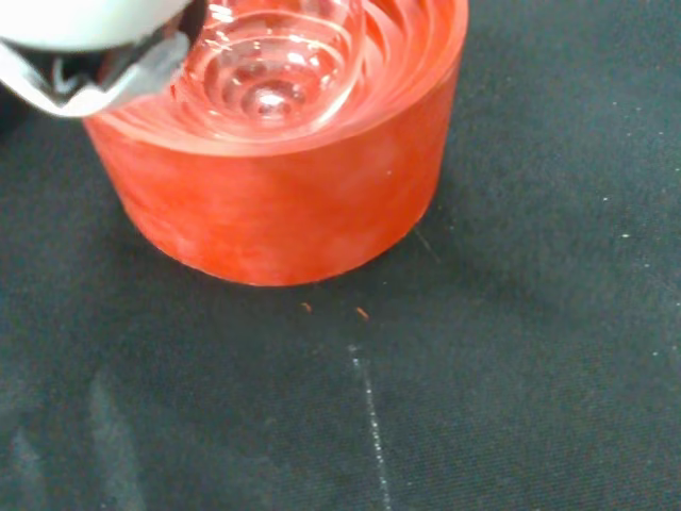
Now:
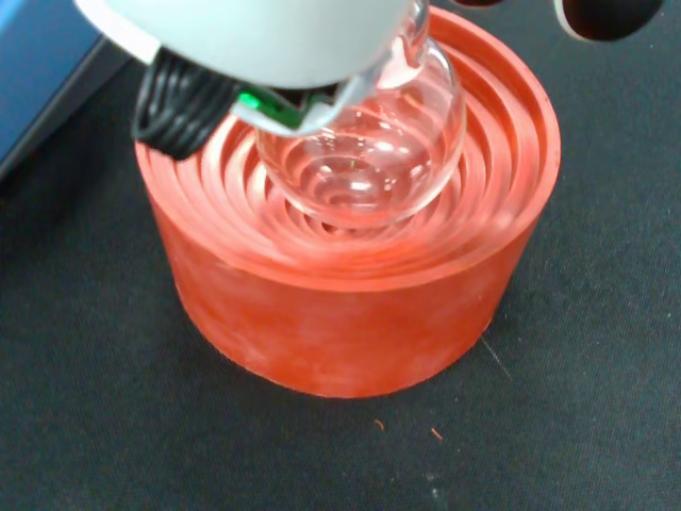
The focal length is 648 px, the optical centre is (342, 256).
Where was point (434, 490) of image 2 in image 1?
[355, 359]
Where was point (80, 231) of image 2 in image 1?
[29, 139]
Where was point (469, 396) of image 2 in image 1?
[397, 279]
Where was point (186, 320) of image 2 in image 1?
[126, 217]
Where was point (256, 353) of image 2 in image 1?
[185, 242]
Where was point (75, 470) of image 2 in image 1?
[14, 349]
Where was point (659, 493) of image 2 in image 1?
[577, 363]
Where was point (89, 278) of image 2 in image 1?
[36, 181]
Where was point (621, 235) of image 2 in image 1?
[563, 128]
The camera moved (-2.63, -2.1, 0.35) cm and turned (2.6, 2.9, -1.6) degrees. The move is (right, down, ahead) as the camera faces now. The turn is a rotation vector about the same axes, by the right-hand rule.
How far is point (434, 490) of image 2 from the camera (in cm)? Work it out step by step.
In image 1: (355, 359)
Lens distortion: small
With the camera's turn undone = (355, 359) rotated by (-2.6, -2.9, 1.6) degrees = (319, 389)
Disparity in x = 319 - 434 = -115 px
Pixels from centre = 319 - 342 = -23 px
Depth = (focal length * move right - pixels from centre * move ahead) / disparity = (648 * (-2.63) - (-23) * 0.35) / (-115) = (-1704.24 - (-8.05)) / (-115) = -1696.19 / (-115) = 14.7 cm
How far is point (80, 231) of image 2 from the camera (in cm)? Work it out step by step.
In image 1: (29, 139)
Lens distortion: small
With the camera's turn undone = (29, 139) rotated by (-2.6, -2.9, 1.6) degrees = (-7, 157)
Disparity in x = -7 - 80 = -87 px
Pixels from centre = -7 - 342 = -349 px
Depth = (focal length * move right - pixels from centre * move ahead) / disparity = (648 * (-2.63) - (-349) * 0.35) / (-87) = (-1704.24 - (-122.15)) / (-87) = -1582.09 / (-87) = 18.2 cm
